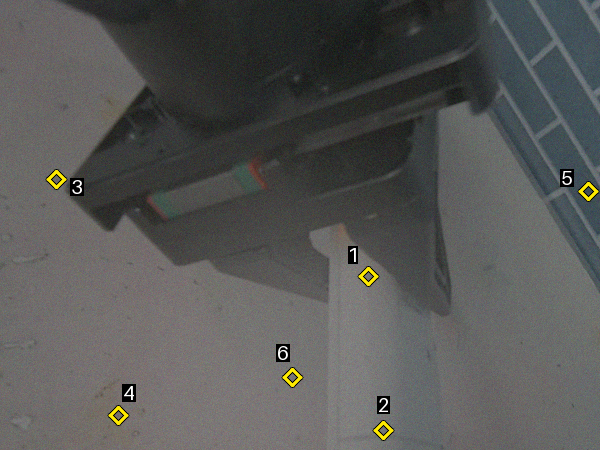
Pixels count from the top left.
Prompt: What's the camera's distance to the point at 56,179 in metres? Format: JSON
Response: {"estimate_m": 0.344}

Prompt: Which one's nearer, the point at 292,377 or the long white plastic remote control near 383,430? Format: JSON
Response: {"estimate": "long white plastic remote control near 383,430"}

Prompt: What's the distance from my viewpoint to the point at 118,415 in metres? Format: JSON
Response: {"estimate_m": 0.309}

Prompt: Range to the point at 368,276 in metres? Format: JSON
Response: {"estimate_m": 0.137}

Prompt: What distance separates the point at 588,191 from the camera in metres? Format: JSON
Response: {"estimate_m": 0.485}

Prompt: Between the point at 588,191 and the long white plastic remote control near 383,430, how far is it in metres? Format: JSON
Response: {"estimate_m": 0.471}

